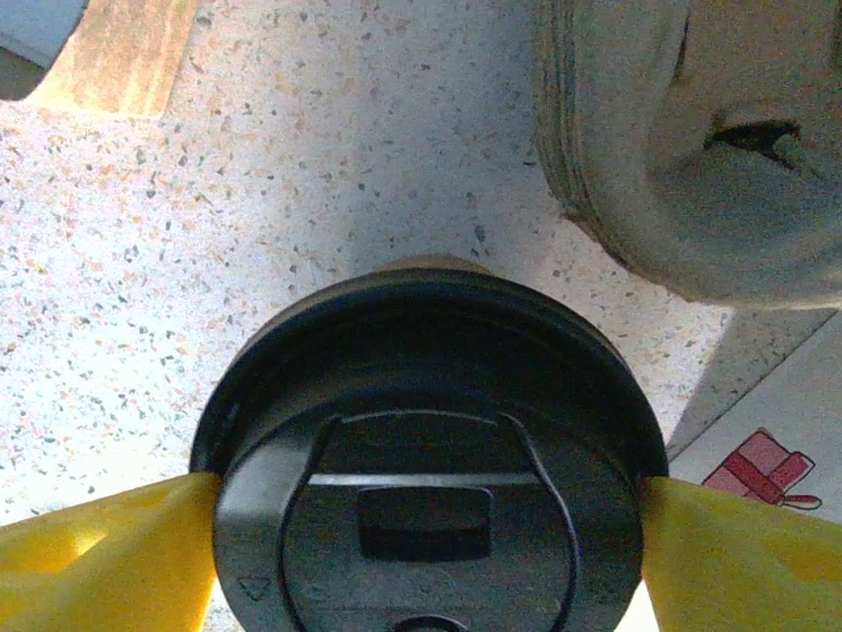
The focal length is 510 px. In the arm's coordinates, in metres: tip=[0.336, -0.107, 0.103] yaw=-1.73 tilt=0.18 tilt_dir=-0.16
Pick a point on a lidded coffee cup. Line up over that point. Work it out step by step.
Lidded coffee cup: at (428, 461)
Where the gripper would land: (427, 503)
Gap right in the image: about 0.000 m
Gap up in the image: about 0.016 m
Image right, in the arm's axes = (cos(yaw), sin(yaw)) = (cos(-1.73), sin(-1.73)) = (-0.159, -0.987)
Image up, in the arm's axes = (-sin(yaw), cos(yaw)) = (0.987, -0.159)
Move = gap right * image right + gap up * image up = 0.000 * (-0.159, -0.987) + 0.016 * (0.987, -0.159) = (0.016, -0.003) m
New position = tip + move = (0.336, -0.107) + (0.016, -0.003) = (0.352, -0.110) m
Distance to move = sqrt(0.016^2 + (-0.003)^2) = 0.016 m
Lined up already (within 0.02 m)? 0.016 < 0.02, so yes
